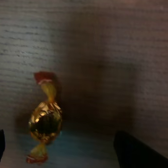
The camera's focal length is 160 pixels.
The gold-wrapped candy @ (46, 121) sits 13 millimetres from the gripper's fingertips.
